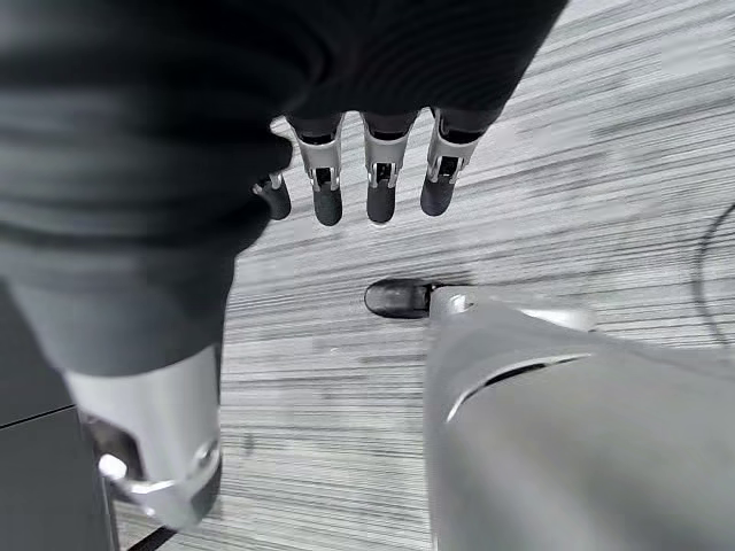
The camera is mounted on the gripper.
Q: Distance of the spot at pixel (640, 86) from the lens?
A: 19.7 in from the camera.
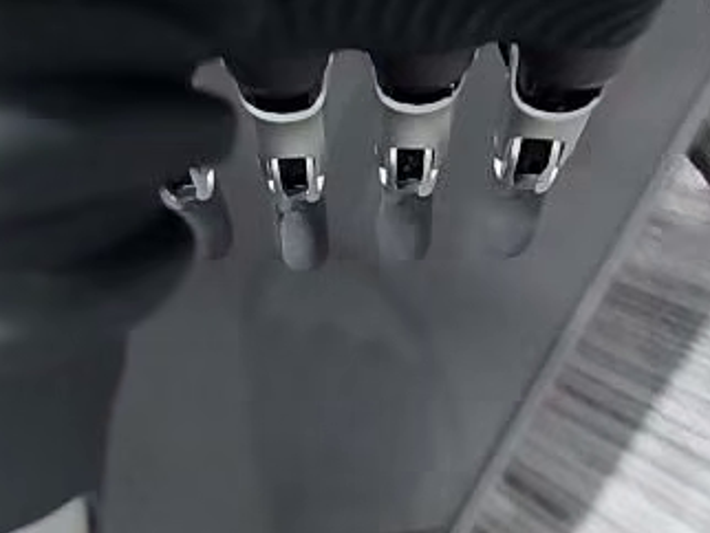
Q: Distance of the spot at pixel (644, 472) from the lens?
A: 25.1 in from the camera.
